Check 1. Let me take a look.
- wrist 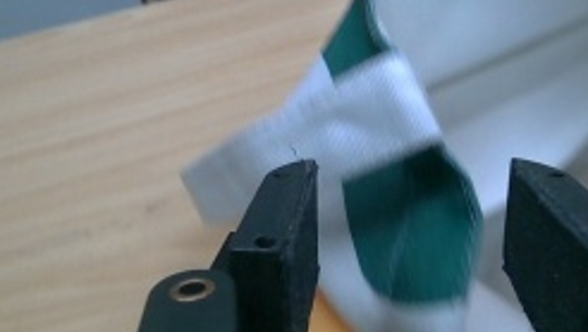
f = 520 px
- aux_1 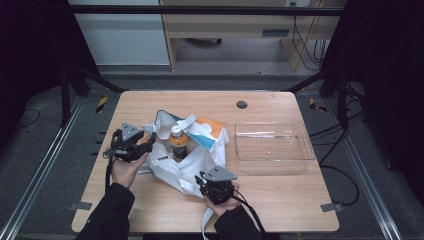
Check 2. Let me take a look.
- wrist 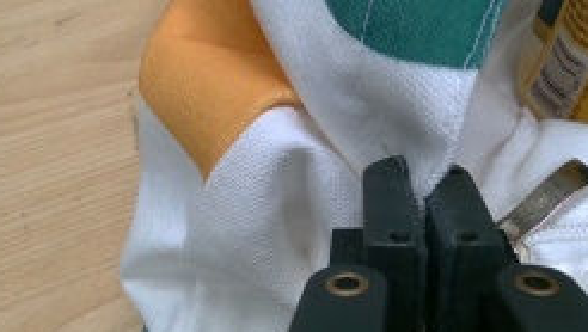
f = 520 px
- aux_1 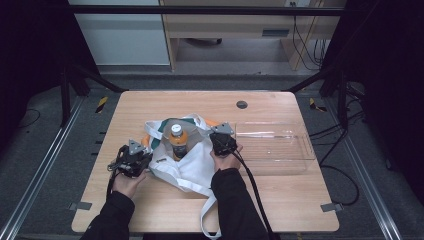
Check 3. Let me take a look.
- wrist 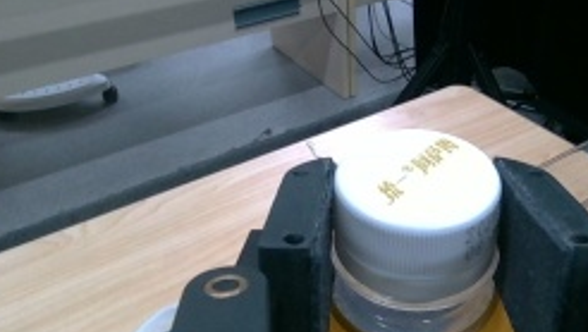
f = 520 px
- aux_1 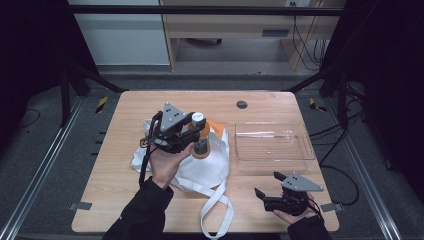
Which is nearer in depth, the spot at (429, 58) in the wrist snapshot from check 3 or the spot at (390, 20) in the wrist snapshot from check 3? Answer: The spot at (429, 58) in the wrist snapshot from check 3
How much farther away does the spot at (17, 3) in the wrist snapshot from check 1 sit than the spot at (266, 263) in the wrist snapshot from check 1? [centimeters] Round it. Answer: 127 cm
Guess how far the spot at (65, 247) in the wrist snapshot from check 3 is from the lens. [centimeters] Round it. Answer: 50 cm
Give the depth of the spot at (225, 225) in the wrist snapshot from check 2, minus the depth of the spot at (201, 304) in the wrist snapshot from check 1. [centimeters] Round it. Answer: 4 cm
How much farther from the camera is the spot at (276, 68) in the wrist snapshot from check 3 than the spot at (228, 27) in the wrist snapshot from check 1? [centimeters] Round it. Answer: 173 cm
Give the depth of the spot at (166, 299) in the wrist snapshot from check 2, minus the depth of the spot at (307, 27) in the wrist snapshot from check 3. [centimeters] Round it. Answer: -178 cm
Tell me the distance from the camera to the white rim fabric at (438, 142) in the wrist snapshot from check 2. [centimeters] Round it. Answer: 9 cm
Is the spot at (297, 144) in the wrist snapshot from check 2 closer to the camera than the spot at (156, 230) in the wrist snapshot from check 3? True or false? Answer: True
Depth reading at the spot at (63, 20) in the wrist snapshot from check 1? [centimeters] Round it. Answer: 140 cm
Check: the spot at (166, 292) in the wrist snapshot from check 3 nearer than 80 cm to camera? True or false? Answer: True
